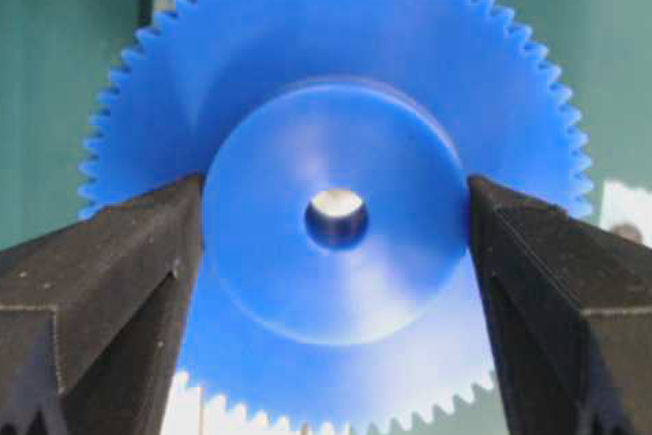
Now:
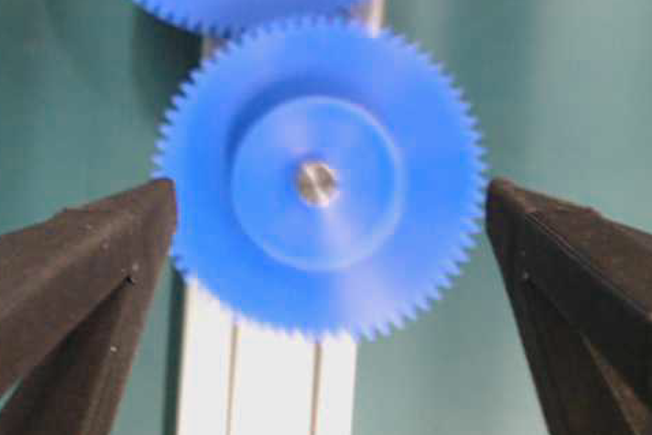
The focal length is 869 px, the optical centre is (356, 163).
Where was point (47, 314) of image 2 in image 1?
on the gripper
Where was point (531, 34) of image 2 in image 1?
out of view
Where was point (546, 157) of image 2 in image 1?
[596, 74]
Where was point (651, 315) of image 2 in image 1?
on the gripper
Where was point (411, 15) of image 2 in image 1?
out of view
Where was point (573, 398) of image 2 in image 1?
on the gripper
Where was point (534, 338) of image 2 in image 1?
on the gripper
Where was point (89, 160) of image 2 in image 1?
[7, 77]
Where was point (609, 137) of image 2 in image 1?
out of view
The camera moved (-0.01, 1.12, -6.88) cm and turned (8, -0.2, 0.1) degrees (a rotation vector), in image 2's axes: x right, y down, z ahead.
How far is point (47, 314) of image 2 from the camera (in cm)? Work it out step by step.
In image 1: it moves with the camera, so can't triangulate
Depth ≈ 9.8 cm
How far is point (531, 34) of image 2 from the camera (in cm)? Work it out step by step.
In image 1: out of view, so can't triangulate
Depth ≈ 31.4 cm
